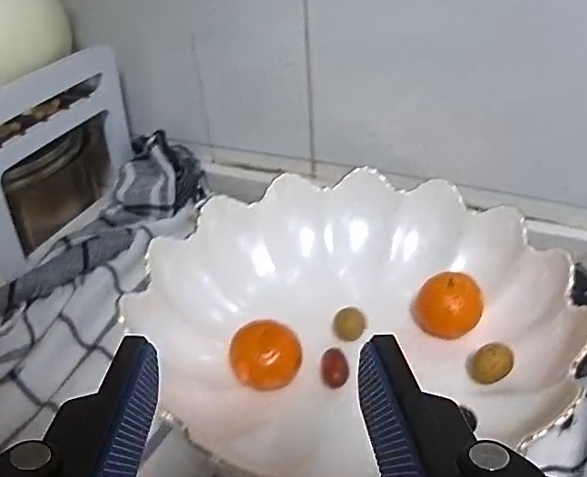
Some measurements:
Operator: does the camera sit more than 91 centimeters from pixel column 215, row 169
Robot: No
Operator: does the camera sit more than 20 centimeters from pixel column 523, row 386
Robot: Yes
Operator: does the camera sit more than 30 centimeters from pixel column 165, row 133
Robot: Yes
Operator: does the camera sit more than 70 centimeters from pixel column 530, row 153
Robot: No
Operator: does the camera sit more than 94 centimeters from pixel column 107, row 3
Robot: No
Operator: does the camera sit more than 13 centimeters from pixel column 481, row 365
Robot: Yes
